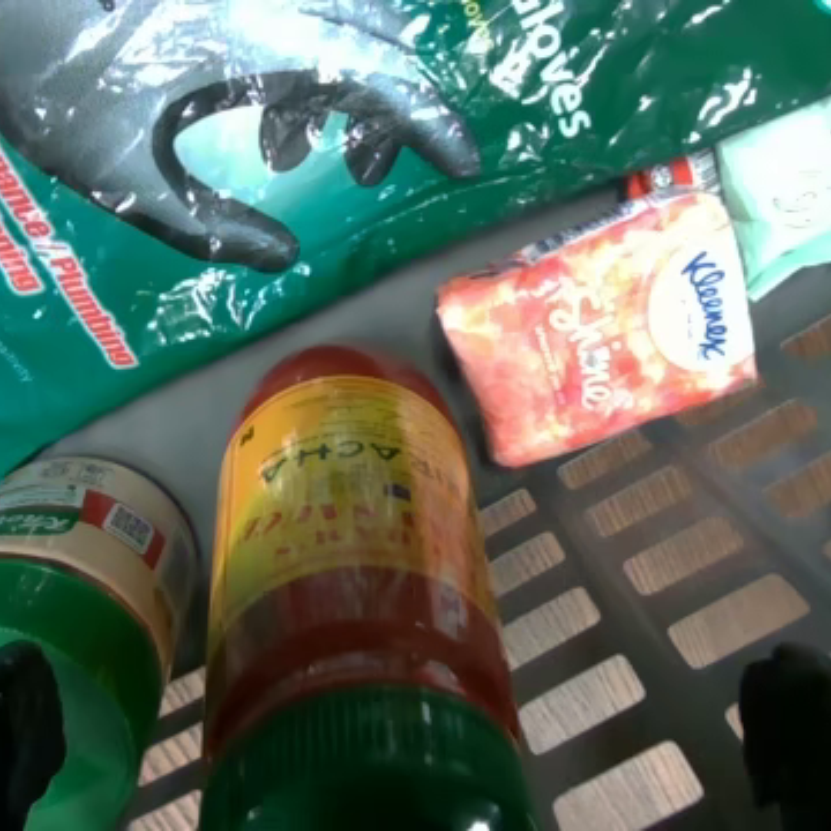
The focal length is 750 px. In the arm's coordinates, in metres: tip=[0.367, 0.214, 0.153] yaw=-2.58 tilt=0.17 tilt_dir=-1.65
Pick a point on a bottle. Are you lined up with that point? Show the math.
Bottle: at (361, 714)
Going straight down, the gripper lands at: (364, 398)
Gap right in the image ≈ -0.006 m
Gap up in the image ≈ -0.003 m
Image right, in the arm's axes = (cos(yaw), sin(yaw)) = (cos(-2.58), sin(-2.58)) = (-0.846, -0.533)
Image up, in the arm's axes = (-sin(yaw), cos(yaw)) = (0.533, -0.846)
Move = gap right * image right + gap up * image up = -0.006 * (-0.846, -0.533) + (-0.003) * (0.533, -0.846) = (0.003, 0.006) m
Goal = tip + move = (0.367, 0.214) + (0.003, 0.006) = (0.370, 0.220) m
Length of the move = sqrt(0.003^2 + 0.006^2) = 0.007 m
Lined up (within 0.02 m)? 0.007 < 0.02, so yes
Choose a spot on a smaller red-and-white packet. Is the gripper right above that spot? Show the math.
Smaller red-and-white packet: at (603, 338)
Going straight down, the gripper lands at: (364, 398)
Gap right in the image ≈ 0.064 m
Gap up in the image ≈ 0.020 m
Image right, in the arm's axes = (cos(yaw), sin(yaw)) = (cos(-2.58), sin(-2.58)) = (-0.846, -0.533)
Image up, in the arm's axes = (-sin(yaw), cos(yaw)) = (0.533, -0.846)
Move = gap right * image right + gap up * image up = 0.064 * (-0.846, -0.533) + 0.020 * (0.533, -0.846) = (-0.043, -0.051) m
Goal = tip + move = (0.367, 0.214) + (-0.043, -0.051) = (0.324, 0.163) m
Length of the move = sqrt((-0.043)^2 + (-0.051)^2) = 0.067 m
Lined up (within 0.02 m)? 0.067 >= 0.02, so no
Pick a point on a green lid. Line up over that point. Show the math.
Green lid: at (310, 774)
Going straight down, the gripper lands at: (364, 398)
Gap right in the image ≈ -0.012 m
Gap up in the image ≈ -0.006 m
Image right, in the arm's axes = (cos(yaw), sin(yaw)) = (cos(-2.58), sin(-2.58)) = (-0.846, -0.533)
Image up, in the arm's axes = (-sin(yaw), cos(yaw)) = (0.533, -0.846)
Move = gap right * image right + gap up * image up = -0.012 * (-0.846, -0.533) + (-0.006) * (0.533, -0.846) = (0.007, 0.011) m
Goal = tip + move = (0.367, 0.214) + (0.007, 0.011) = (0.374, 0.225) m
Length of the move = sqrt(0.007^2 + 0.011^2) = 0.013 m
Lined up before moving (within 0.02 m)? 0.013 < 0.02, so yes
